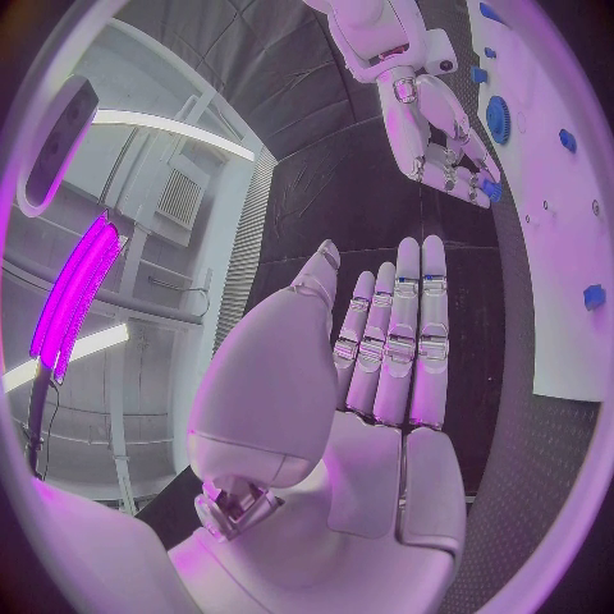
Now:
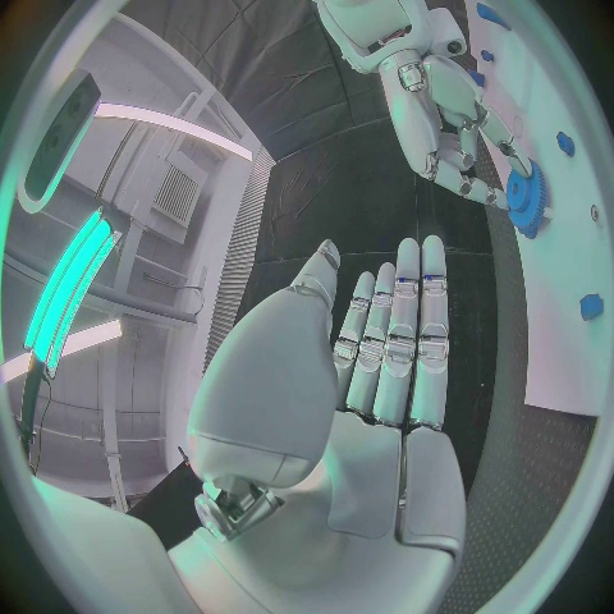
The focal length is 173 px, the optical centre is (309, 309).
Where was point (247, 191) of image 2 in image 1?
[250, 192]
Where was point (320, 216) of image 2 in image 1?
[324, 215]
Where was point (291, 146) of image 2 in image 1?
[292, 145]
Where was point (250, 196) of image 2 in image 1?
[253, 197]
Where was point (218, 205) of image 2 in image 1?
[221, 207]
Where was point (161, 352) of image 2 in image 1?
[168, 354]
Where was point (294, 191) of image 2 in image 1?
[298, 190]
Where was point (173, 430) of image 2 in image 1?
[180, 431]
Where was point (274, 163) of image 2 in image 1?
[276, 163]
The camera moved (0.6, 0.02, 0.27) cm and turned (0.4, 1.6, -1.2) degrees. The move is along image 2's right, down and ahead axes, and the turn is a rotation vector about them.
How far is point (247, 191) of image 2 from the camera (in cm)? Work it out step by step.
Same point in image 1: (250, 192)
Lens distortion: too large to triangulate
Depth by eye ≈ 146.3 cm
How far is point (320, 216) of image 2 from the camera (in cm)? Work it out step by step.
Same point in image 1: (324, 215)
Lens distortion: too large to triangulate
Depth by eye ≈ 91.4 cm
